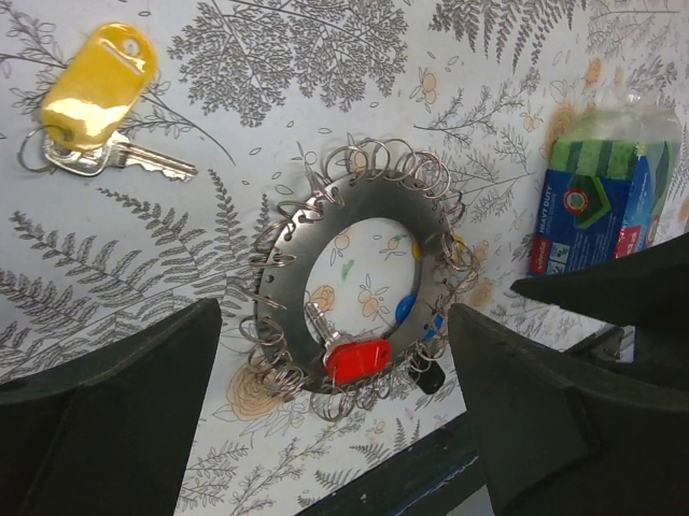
Would the red key at (x=355, y=360) lead if the yellow key at (x=111, y=70) and the red key at (x=355, y=360) got reeled in toward the camera together?
Answer:
no
Does the yellow key at (x=111, y=70) fail to be farther from the camera than the red key at (x=355, y=360)?
Answer:
yes
In this photo, which edge of the yellow key at (x=111, y=70) faces toward the red key at (x=355, y=360): right or left?
Answer:
right
If you edit the photo so the red key at (x=355, y=360) and the yellow key at (x=111, y=70) trade places, would the red key at (x=355, y=360) then be on the right or left of the yellow key at (x=111, y=70)?
Answer:
left
